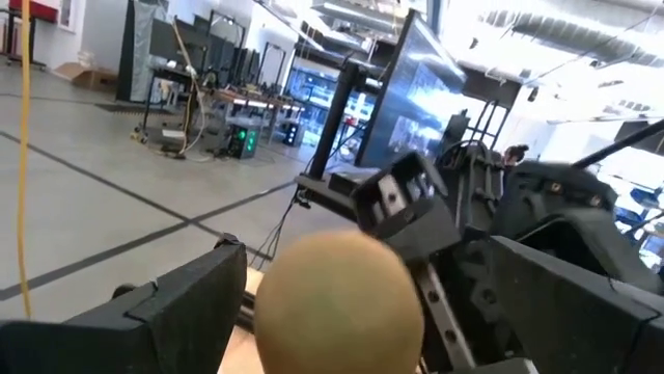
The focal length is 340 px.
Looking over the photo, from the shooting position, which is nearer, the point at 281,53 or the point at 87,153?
the point at 87,153

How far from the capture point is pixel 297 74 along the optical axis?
575.2 centimetres

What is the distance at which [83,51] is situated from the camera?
571.3 centimetres

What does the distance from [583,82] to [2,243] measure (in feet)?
20.40

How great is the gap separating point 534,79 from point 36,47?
8251mm

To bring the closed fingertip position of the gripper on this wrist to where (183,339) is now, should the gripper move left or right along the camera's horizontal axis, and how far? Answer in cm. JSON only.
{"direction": "left", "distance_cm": 4.2}

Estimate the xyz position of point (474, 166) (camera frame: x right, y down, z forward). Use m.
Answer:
(0.163, -0.027, 0.389)

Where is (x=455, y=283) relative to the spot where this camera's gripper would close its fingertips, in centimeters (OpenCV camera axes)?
(5.3, 2.9, 6.5)

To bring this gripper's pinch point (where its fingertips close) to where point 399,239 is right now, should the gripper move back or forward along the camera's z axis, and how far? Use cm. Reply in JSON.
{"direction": "forward", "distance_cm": 4.5}

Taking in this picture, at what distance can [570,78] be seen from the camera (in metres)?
4.70

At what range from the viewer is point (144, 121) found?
4.55 meters

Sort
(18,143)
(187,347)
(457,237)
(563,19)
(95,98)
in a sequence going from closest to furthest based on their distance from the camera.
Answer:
(187,347)
(457,237)
(18,143)
(563,19)
(95,98)

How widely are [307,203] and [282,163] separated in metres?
4.29

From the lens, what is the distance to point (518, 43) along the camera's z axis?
175.64 inches

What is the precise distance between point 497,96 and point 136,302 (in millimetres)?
5918

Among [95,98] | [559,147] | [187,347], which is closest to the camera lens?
[187,347]

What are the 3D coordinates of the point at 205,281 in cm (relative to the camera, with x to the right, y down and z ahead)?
(-3.0, 2.1, 7.9)

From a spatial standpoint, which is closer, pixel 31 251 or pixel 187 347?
pixel 187 347

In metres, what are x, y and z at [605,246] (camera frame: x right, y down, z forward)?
(0.119, 0.025, 0.146)

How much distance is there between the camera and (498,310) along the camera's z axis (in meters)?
0.16

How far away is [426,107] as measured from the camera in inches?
46.26

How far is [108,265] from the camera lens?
1.88 meters

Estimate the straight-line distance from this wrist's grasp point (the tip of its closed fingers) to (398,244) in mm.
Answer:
47

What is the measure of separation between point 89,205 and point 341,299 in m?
2.94

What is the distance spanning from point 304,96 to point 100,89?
3589mm

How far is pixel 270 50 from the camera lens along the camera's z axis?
5633 mm

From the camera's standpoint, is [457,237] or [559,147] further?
[559,147]
